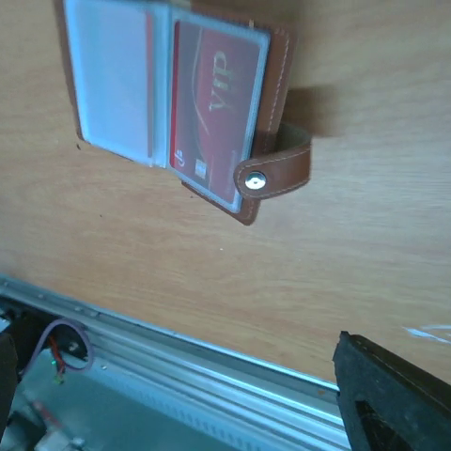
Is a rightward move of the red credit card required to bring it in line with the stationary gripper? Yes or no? No.
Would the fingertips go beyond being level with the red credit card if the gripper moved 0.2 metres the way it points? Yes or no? Yes.
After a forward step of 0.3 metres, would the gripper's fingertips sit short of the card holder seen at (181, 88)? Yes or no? No.
